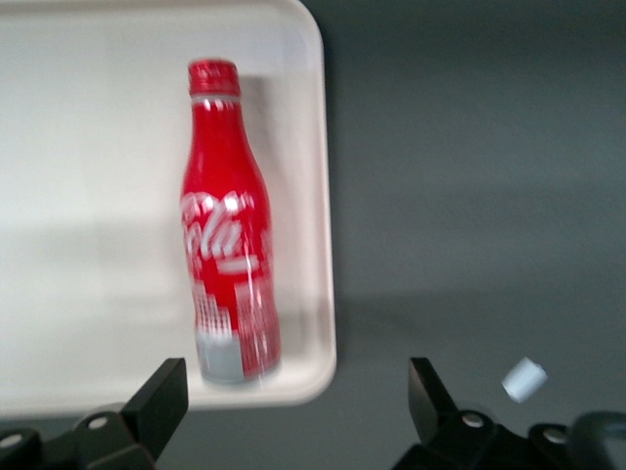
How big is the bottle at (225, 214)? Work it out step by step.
True size ~ 18.4 cm
Endpoints: (210, 59), (242, 381)
Size in pixels = sqrt((242 - 210)**2 + (381 - 59)**2) = 324 px
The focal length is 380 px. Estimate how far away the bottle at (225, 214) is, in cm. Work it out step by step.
Distance from the camera = focal length * true size / size in pixels = 380 * 18.4 / 324 = 21.6 cm
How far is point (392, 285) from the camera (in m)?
0.271
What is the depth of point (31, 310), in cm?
26.6
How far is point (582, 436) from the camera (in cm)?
22.3
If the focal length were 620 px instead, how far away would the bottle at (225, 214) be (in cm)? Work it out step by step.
Distance from the camera = focal length * true size / size in pixels = 620 * 18.4 / 324 = 35.2 cm
